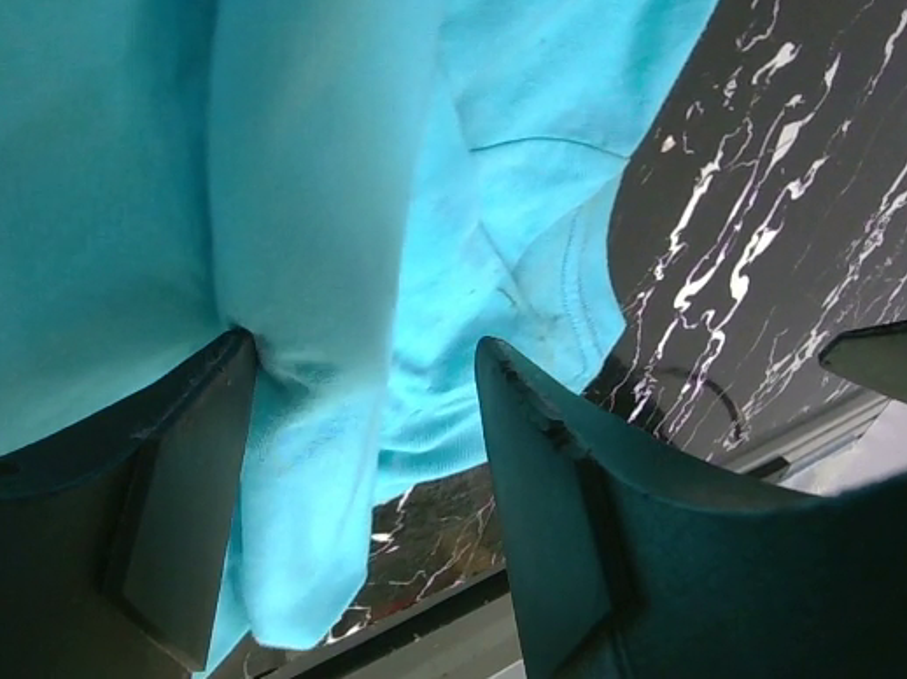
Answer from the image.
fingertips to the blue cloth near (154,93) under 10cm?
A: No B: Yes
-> B
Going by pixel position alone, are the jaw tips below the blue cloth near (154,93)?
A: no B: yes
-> B
